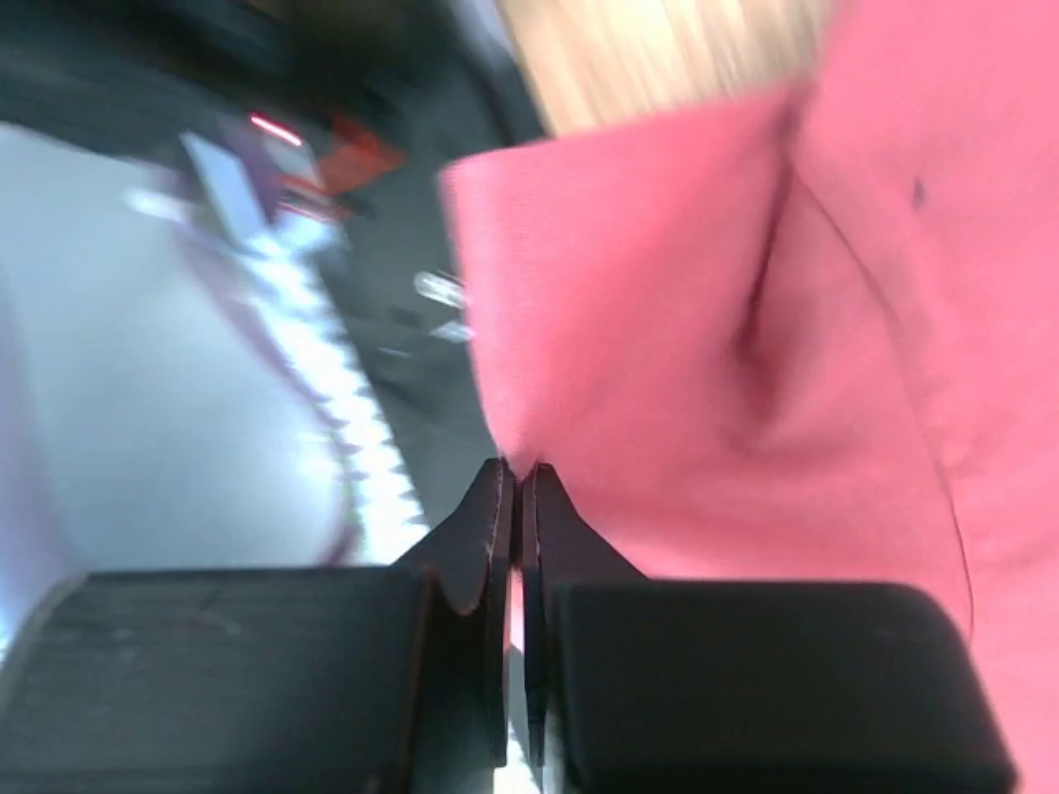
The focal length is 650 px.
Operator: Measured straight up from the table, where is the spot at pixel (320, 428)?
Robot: 0.0 cm
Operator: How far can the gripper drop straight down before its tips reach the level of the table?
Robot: 7.0 cm
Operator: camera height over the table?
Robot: 19.5 cm
